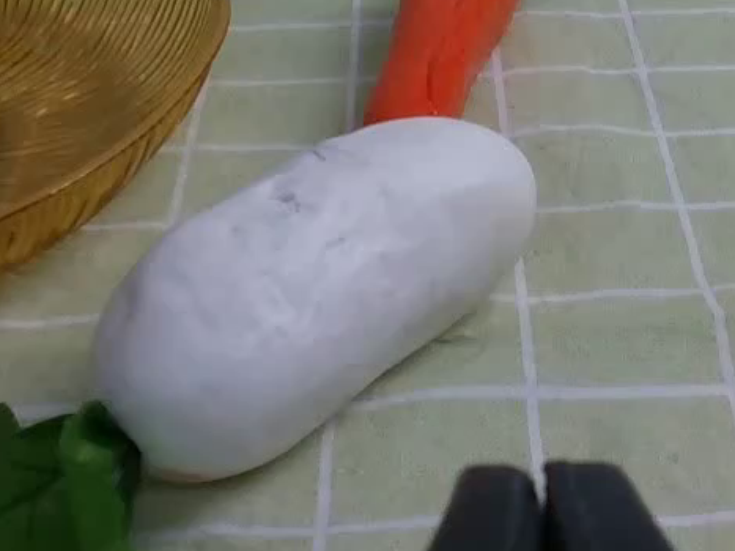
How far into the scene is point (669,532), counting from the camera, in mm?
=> 304 mm
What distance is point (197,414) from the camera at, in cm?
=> 29.1 cm
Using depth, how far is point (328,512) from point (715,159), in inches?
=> 6.8 in
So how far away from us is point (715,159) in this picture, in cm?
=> 41.6 cm
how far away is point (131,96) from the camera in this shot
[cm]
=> 45.3 cm
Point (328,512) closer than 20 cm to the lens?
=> Nope
